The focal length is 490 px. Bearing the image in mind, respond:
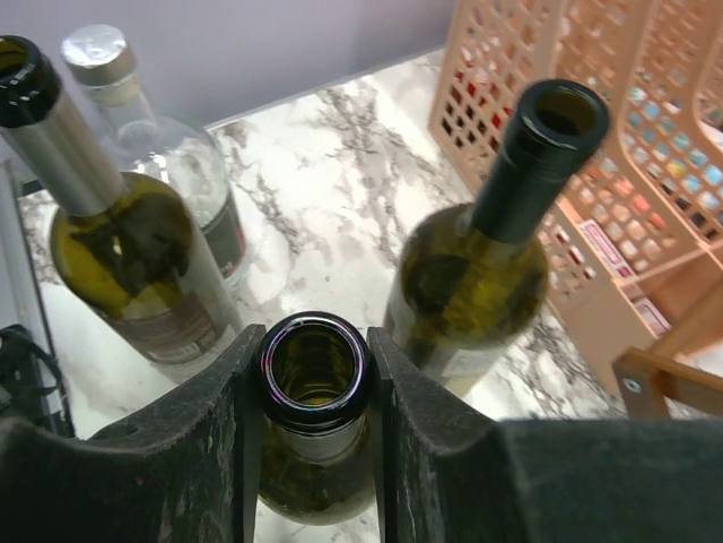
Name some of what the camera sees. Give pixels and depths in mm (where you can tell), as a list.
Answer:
- silver cap (97, 54): 238 mm
- dark green glass wine bottle (315, 459)

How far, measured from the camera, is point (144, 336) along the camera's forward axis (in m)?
0.272

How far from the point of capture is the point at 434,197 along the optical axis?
493 mm

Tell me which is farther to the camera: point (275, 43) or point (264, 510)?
point (275, 43)

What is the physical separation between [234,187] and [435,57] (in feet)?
0.962

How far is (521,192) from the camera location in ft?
0.555

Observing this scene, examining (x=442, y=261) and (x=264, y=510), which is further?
(x=264, y=510)

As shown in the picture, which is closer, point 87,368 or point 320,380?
point 320,380

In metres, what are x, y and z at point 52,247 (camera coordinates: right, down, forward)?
(-0.148, -0.012, 0.227)

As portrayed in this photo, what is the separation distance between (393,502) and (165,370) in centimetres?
28.7

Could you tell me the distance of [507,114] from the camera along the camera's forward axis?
1.344ft

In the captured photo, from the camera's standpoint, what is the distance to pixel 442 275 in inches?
8.78

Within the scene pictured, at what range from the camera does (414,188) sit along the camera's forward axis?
0.497 metres

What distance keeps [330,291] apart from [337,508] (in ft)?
0.908

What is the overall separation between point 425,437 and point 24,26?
0.494 meters

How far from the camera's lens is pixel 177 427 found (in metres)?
0.075

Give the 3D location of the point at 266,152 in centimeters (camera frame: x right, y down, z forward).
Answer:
(-10.0, -12.5, 51.0)

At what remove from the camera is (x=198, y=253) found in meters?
0.265
